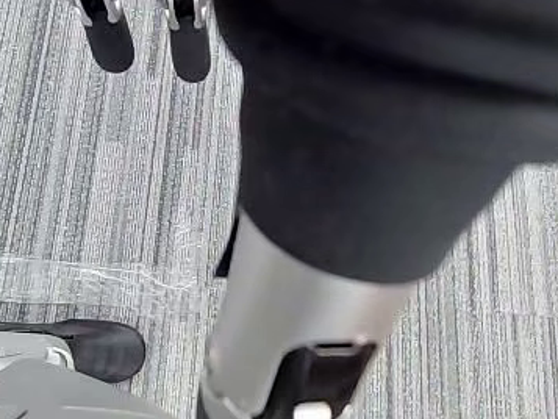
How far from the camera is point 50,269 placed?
21.01 inches

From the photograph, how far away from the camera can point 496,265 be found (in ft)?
2.516

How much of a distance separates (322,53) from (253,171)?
0.019 meters

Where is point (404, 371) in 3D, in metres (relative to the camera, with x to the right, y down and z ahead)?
(0.167, 0.215, 0.680)

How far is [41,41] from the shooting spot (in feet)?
1.820

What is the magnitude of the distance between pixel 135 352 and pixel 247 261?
53.2cm

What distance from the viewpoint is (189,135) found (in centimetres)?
60.7

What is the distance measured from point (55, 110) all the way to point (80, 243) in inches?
6.51

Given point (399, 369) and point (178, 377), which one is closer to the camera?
point (178, 377)

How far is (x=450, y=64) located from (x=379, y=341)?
0.160 ft

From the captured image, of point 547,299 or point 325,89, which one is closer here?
point 325,89

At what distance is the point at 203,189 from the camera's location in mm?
607

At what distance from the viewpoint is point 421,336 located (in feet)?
2.288

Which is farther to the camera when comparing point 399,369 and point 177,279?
point 399,369

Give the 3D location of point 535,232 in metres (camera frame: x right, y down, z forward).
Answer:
(0.411, 0.033, 0.807)

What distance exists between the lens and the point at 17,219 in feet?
1.730

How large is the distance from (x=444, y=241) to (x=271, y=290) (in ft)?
0.079

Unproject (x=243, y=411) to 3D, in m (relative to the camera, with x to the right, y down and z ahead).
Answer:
(-0.007, 0.035, 0.088)

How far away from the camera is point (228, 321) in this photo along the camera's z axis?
8.0 cm

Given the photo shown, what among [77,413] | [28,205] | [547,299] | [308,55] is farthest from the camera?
[547,299]

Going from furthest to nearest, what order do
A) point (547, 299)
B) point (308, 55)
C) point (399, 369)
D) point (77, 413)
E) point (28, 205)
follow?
point (547, 299), point (399, 369), point (28, 205), point (77, 413), point (308, 55)

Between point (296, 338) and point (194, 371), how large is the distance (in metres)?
0.545

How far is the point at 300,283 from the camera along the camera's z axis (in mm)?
64
